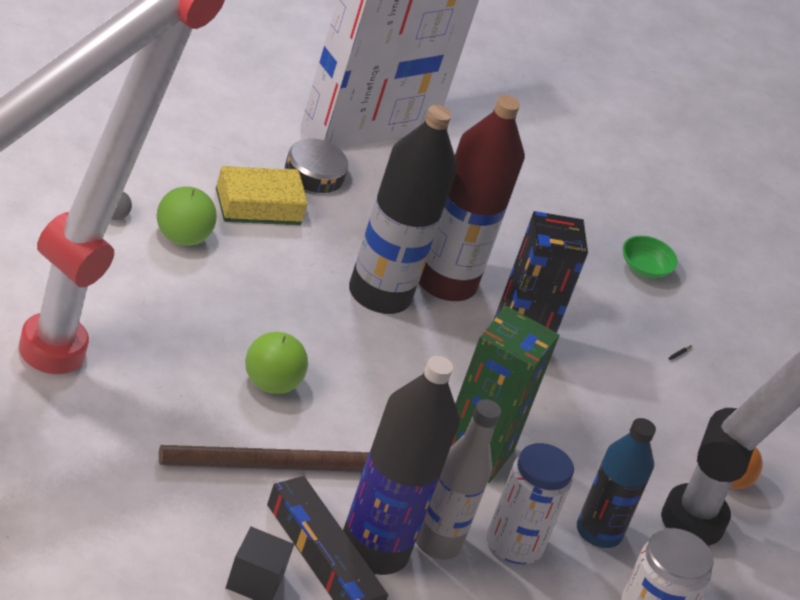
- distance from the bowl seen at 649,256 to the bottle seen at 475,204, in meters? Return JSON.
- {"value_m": 0.38}
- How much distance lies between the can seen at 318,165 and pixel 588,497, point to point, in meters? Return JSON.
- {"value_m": 0.67}
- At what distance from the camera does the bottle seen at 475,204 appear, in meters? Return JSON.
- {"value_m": 3.76}
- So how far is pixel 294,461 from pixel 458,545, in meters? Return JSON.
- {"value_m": 0.23}
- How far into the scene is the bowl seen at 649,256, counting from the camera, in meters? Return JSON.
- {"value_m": 4.05}
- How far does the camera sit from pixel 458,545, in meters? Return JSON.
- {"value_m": 3.51}
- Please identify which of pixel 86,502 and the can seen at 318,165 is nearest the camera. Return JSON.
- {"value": "pixel 86,502"}
